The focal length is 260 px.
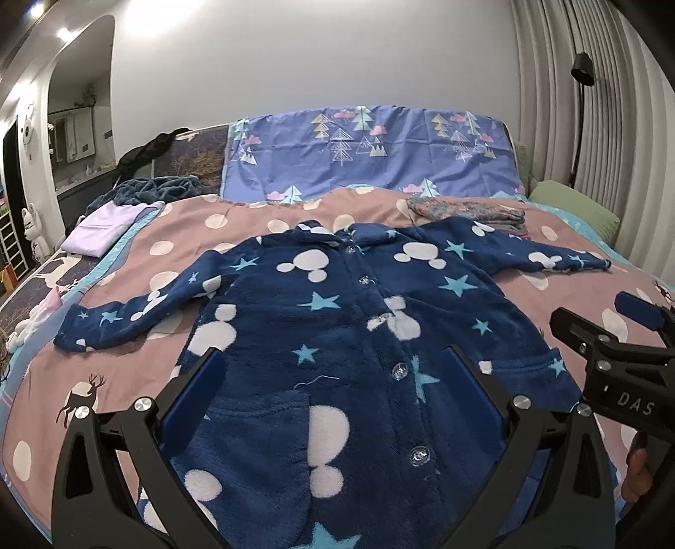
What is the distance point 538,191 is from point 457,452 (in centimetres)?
144.6

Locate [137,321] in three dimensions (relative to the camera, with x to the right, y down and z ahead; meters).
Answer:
(-0.290, 0.068, 0.296)

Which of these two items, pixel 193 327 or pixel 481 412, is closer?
pixel 481 412

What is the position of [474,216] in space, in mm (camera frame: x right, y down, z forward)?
(291, -122, 476)

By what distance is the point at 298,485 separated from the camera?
5.49 inches

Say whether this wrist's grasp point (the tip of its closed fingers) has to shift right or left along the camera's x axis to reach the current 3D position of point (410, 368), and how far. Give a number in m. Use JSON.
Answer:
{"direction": "right", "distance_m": 0.071}

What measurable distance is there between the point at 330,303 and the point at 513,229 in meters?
0.455

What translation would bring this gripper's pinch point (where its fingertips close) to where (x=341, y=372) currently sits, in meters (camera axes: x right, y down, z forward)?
(0.007, 0.058, 0.104)

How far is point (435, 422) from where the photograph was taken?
0.178m

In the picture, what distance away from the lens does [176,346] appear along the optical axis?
282 millimetres

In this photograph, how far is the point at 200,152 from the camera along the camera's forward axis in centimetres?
108.1

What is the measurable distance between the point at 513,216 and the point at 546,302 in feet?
0.842

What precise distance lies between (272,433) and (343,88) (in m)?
1.434

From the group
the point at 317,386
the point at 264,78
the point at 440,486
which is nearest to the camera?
the point at 440,486

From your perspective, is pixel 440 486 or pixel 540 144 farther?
pixel 540 144

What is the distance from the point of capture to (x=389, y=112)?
1058mm

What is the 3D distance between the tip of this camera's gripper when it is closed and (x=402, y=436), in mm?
112

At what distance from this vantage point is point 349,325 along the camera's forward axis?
29.0 cm

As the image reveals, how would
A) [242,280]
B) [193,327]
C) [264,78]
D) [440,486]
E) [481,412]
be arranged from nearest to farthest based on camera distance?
[481,412]
[440,486]
[193,327]
[242,280]
[264,78]

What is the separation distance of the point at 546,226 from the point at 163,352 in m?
1.079

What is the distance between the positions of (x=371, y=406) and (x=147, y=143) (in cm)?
159.1

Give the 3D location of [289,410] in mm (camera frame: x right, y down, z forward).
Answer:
(-39, 117, 199)

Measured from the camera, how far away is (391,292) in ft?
1.137

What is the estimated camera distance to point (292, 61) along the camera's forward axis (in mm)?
1022

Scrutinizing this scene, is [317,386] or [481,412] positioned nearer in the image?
[481,412]

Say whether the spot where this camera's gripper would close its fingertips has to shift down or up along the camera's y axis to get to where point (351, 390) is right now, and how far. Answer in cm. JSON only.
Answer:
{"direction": "down", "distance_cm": 6.9}

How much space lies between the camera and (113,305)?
353mm
